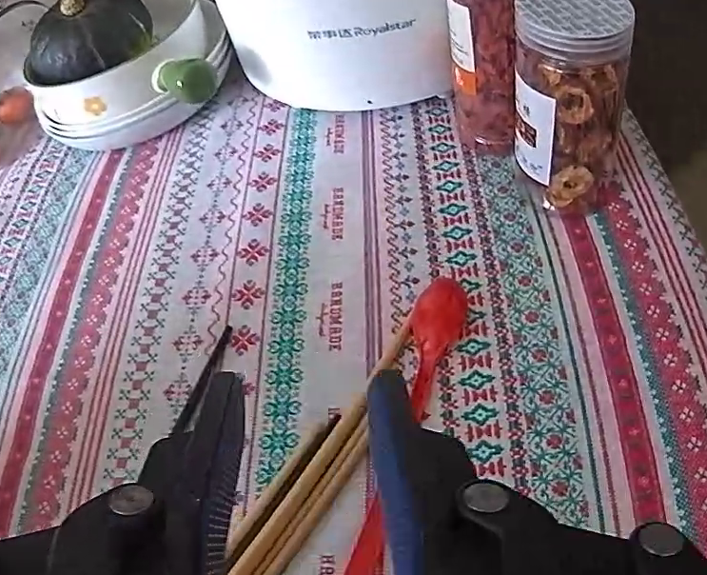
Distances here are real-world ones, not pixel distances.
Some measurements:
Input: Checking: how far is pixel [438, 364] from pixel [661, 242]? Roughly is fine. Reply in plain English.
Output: Somewhere around 14 cm.
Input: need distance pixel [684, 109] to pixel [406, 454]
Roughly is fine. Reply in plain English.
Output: It's about 70 cm.
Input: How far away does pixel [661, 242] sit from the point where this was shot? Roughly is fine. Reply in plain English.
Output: Roughly 29 cm from the viewpoint.
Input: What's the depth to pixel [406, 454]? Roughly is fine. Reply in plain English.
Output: The depth is 9 cm.
